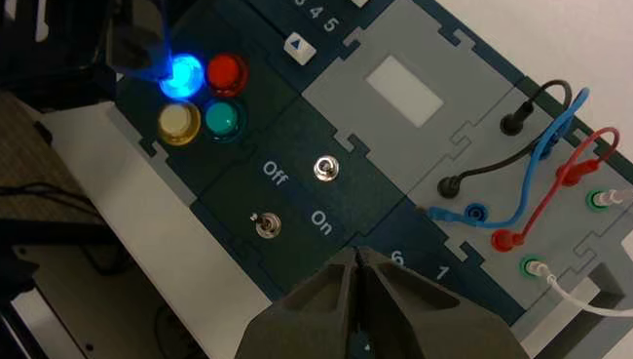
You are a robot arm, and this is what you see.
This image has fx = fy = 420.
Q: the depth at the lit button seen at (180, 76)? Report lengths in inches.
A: 11.6 inches
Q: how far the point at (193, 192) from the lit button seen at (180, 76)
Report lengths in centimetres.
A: 8.2 centimetres
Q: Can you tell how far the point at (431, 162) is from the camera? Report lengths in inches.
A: 10.3 inches
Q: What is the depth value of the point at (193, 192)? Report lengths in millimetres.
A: 287 millimetres
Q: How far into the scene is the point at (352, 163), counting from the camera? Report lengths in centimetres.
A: 27.1 centimetres
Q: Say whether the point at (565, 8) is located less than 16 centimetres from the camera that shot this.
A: no
